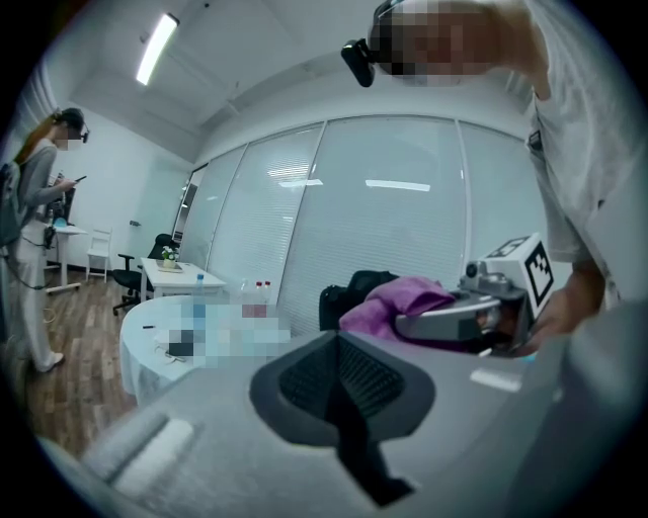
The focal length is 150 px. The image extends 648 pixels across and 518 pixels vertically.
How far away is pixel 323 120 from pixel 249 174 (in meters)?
0.970

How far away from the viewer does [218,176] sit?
1.780 metres

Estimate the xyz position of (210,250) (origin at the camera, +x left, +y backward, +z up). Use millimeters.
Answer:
(1418, -1528, 75)

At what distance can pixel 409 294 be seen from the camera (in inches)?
4.82

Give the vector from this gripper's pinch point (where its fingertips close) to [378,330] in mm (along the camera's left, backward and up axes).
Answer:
(-34, -14, -12)

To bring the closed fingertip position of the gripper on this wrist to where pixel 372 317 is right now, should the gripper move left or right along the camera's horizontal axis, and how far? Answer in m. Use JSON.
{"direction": "right", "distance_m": 0.029}

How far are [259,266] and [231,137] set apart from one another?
2.417 metres

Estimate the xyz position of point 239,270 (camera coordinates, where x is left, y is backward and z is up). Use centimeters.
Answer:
(84.2, -128.8, -12.9)

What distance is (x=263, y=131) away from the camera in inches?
60.32

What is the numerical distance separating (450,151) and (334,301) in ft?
4.162

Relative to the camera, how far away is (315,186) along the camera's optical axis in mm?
1116

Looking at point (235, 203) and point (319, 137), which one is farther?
point (235, 203)

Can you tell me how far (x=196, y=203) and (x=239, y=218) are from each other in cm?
140.8

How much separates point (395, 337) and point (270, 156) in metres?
1.846

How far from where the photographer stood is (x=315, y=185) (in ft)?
3.668

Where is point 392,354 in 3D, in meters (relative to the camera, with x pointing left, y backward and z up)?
(-0.033, -0.071, -0.053)

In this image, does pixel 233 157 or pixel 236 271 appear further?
pixel 233 157

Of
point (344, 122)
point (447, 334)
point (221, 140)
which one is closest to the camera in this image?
point (447, 334)

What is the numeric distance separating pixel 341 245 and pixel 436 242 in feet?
1.892

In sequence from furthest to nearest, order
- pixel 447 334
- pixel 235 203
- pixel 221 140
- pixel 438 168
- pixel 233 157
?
1. pixel 221 140
2. pixel 233 157
3. pixel 235 203
4. pixel 438 168
5. pixel 447 334

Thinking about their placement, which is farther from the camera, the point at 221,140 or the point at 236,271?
the point at 221,140

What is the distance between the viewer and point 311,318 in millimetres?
981

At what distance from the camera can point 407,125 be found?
3.014 ft

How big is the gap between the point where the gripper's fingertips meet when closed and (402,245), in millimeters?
852

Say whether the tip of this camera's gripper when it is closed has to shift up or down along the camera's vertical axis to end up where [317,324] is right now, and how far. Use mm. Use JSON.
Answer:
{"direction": "down", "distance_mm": 397}

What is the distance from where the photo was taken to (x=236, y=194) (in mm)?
1496

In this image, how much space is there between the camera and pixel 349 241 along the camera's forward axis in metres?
0.961
